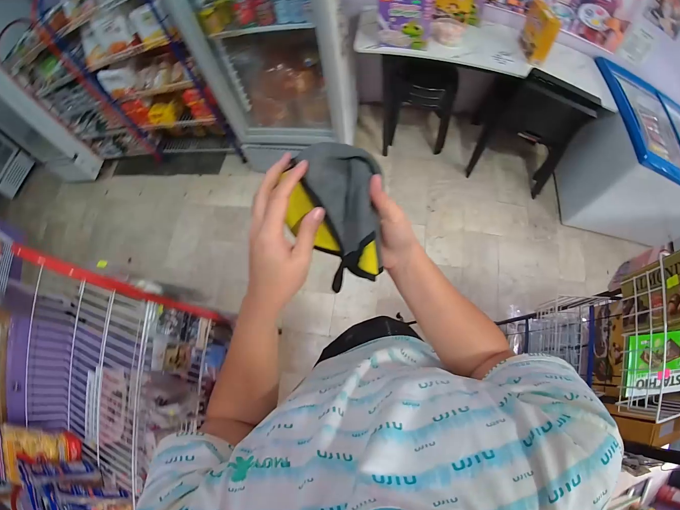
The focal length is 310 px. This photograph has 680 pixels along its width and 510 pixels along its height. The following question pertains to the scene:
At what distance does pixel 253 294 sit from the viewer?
313 mm

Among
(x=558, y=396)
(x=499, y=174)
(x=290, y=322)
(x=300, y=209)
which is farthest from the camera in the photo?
(x=499, y=174)

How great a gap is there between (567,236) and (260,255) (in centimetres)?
181.9

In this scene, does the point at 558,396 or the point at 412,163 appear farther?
the point at 412,163

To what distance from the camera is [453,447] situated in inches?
7.01

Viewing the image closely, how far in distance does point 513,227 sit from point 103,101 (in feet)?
7.87

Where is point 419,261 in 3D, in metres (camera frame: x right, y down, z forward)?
(0.096, 0.007, 0.371)

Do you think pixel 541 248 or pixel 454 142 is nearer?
pixel 541 248

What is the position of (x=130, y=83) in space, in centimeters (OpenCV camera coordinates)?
(-102.6, -84.9, 110.4)

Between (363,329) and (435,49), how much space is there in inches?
40.97

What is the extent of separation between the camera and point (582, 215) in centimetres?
145.8

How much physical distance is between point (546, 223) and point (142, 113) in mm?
2356

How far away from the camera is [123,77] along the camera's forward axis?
106.3 cm

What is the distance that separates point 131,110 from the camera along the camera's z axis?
4.178ft

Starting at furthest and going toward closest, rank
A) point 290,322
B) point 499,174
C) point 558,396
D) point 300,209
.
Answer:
point 499,174, point 290,322, point 300,209, point 558,396

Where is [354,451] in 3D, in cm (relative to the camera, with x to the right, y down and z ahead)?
(1.2, 15.8, 21.6)

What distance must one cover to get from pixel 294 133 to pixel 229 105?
1.118 ft

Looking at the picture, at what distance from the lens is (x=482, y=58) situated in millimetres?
966

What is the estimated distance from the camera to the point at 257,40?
1010mm

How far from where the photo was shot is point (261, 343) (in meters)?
0.32

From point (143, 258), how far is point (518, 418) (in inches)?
77.48

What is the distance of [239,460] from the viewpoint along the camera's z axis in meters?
0.21
